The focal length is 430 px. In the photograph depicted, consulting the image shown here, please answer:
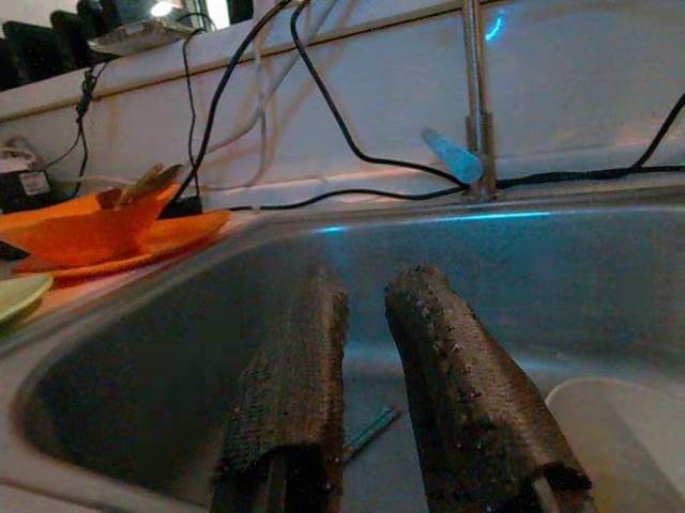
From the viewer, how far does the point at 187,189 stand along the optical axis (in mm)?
623

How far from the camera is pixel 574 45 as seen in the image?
0.42 meters

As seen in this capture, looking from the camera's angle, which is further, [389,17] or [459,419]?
[389,17]

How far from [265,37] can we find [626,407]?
51.2 cm

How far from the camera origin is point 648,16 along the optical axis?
15.64 inches

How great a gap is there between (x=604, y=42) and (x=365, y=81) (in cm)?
24.5

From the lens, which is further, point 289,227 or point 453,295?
point 289,227

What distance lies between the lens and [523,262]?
0.41 metres

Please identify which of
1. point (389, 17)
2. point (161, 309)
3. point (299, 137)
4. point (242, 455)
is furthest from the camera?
point (299, 137)

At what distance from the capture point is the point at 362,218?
1.538 feet

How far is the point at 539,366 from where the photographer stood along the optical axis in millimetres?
423

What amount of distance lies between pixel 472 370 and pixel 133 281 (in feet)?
1.20

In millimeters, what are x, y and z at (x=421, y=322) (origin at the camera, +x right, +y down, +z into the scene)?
(15, 14, 79)

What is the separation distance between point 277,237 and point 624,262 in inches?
13.21

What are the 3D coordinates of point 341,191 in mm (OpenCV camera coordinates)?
(-1, -74, 550)

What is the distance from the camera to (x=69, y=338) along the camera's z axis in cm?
27.7

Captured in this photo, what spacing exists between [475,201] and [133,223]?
13.89 inches

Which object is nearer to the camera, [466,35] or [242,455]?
[242,455]

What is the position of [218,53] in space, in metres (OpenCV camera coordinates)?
(-0.153, -0.242, 0.526)

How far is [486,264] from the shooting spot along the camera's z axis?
42.5 centimetres

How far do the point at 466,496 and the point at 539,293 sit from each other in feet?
1.29

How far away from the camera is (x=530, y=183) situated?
18.37 inches

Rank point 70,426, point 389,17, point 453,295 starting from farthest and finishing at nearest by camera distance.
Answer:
1. point 389,17
2. point 70,426
3. point 453,295
